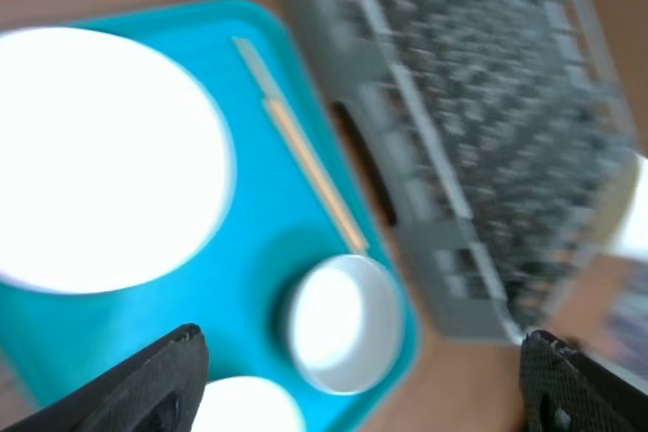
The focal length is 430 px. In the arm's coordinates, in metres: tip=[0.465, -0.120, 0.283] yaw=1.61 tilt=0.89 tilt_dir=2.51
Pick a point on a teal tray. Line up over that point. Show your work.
Teal tray: at (64, 336)
Going straight down, the gripper lands at: (127, 297)
Gap right in the image ≈ -0.036 m
Gap up in the image ≈ -0.027 m
Image right, in the arm's axes = (cos(yaw), sin(yaw)) = (cos(1.61), sin(1.61)) = (-0.039, 0.999)
Image up, in the arm's axes = (-sin(yaw), cos(yaw)) = (-0.999, -0.039)
Move = gap right × image right + gap up × image up = -0.036 × (-0.039, 0.999) + (-0.027) × (-0.999, -0.039) = (0.028, -0.035) m
Target = tip + move = (0.465, -0.120) + (0.028, -0.035) = (0.493, -0.155) m
Length of the move = √(0.028² + (-0.035)²) = 0.045 m
Already lined up (within 0.02 m)? 0.045 ≥ 0.02, so no
